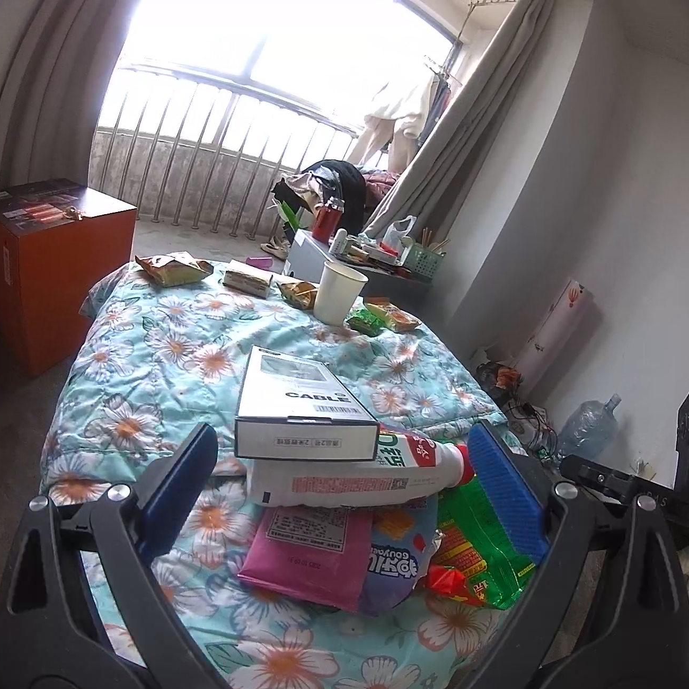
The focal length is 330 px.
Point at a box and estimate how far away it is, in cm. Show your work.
Pixel: (296, 410)
Edges: (238, 400), (374, 418)
Span in the image = sqrt((374 - 238)^2 + (418 - 400)^2) = 137 px
Physical span ≈ 8.0 cm
Depth = focal length * physical span / span in the image = 330 * 8.0 / 137 = 19.3 cm
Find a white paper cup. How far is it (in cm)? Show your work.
Pixel: (343, 283)
Edges: (319, 286), (353, 303)
Span in the image = sqrt((353 - 319)^2 + (303 - 286)^2) = 38 px
Physical span ≈ 5.8 cm
Depth = focal length * physical span / span in the image = 330 * 5.8 / 38 = 50.4 cm
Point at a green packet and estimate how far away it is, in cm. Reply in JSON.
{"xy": [475, 546], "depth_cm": 22.8}
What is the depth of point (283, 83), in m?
1.78
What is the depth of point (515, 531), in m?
0.07
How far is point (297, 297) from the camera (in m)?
0.51
